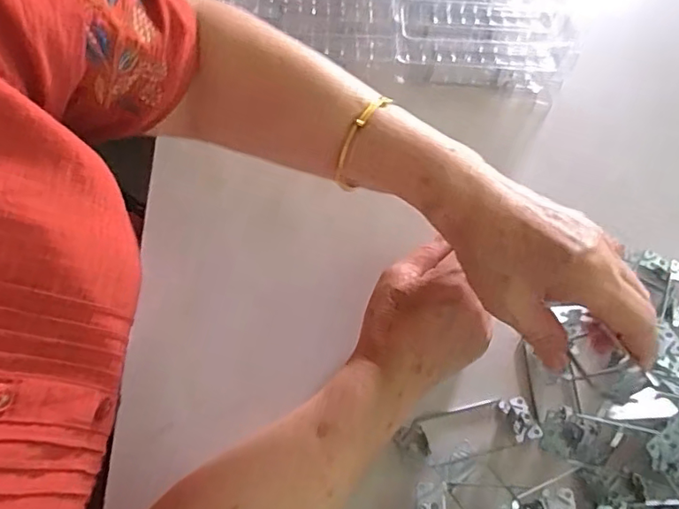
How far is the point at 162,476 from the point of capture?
14.79 inches

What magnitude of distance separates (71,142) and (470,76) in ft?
1.318

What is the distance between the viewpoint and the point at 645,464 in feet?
1.327

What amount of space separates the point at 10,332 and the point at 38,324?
1.2 centimetres

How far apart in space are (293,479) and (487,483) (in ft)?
0.474

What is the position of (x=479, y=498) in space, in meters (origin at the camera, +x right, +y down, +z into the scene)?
(0.097, 0.169, 0.377)

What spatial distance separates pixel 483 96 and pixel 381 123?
0.885 ft

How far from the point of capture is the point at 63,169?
10.33 inches

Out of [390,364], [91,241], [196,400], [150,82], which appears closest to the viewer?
[91,241]

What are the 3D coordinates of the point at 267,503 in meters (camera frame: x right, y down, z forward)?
(-0.043, 0.148, 0.318)

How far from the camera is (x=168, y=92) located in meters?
0.335

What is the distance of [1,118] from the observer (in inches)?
9.10

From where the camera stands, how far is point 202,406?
1.347 ft

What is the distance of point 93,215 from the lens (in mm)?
280

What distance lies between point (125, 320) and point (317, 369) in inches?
7.14

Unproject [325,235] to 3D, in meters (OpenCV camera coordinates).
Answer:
(-0.012, -0.017, 0.471)

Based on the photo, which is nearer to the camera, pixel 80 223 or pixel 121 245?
pixel 80 223

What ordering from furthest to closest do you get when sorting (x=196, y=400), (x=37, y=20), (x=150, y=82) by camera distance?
(x=196, y=400) > (x=150, y=82) > (x=37, y=20)

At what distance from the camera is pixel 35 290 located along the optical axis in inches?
9.92

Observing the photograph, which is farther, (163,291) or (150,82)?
(163,291)

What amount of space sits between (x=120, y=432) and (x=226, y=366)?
0.294ft

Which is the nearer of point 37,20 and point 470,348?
point 37,20

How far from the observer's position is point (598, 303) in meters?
0.313
